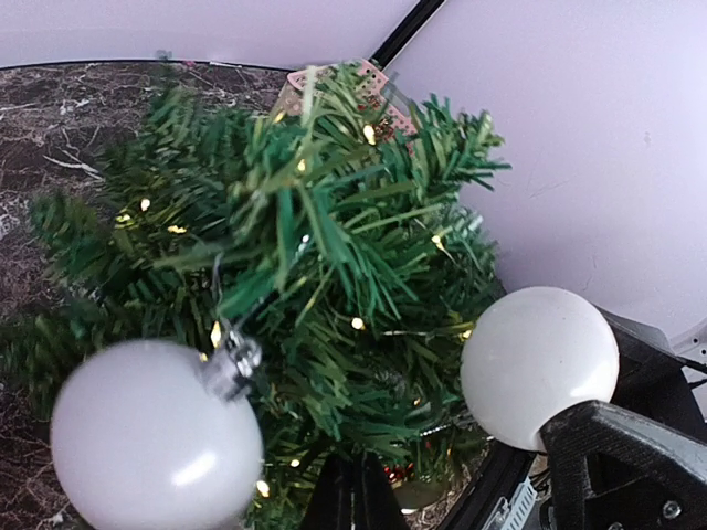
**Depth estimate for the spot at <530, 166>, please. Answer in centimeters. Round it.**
66 cm

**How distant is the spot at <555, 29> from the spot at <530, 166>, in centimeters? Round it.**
28 cm

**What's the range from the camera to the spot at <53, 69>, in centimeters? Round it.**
34 cm

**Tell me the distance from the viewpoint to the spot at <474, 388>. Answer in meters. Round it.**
0.09 m

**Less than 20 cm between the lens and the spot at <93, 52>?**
No

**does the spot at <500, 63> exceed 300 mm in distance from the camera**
Yes

